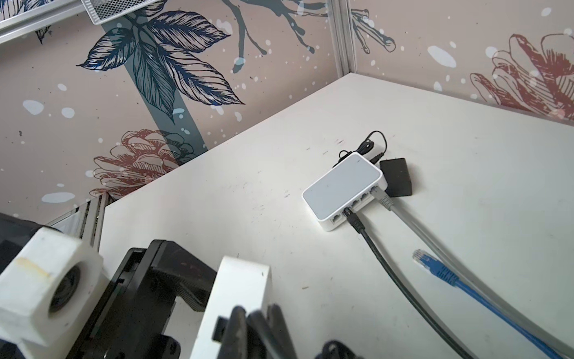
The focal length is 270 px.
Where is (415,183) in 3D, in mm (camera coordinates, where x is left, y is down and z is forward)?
(-177, 4, 411)

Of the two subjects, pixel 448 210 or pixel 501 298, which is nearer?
pixel 501 298

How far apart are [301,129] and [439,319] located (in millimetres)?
413

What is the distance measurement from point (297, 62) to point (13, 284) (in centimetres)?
75.1

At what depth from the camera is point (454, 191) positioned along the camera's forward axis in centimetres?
38.4

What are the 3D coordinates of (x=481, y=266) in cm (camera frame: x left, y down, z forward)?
(-19.4, 8.1, 30.9)

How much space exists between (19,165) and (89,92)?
21.4 centimetres

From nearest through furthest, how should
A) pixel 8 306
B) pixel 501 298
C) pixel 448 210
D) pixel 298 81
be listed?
1. pixel 8 306
2. pixel 501 298
3. pixel 448 210
4. pixel 298 81

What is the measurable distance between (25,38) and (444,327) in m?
0.765

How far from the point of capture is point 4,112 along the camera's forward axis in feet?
1.593

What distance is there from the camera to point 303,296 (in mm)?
329

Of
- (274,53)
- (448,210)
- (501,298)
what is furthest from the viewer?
(274,53)

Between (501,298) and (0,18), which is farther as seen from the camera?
(0,18)

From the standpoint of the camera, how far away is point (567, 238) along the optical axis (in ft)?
1.015

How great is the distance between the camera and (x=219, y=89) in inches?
26.68

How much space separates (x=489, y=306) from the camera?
0.276 m

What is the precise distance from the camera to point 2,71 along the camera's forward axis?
0.459 m

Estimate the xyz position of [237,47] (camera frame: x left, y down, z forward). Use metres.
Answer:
(0.124, -0.307, 0.656)

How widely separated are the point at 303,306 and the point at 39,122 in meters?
0.629

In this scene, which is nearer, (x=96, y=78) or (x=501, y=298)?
(x=501, y=298)

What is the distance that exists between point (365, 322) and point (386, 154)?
0.263 metres

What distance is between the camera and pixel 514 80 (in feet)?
1.606

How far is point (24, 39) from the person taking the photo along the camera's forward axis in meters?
0.456
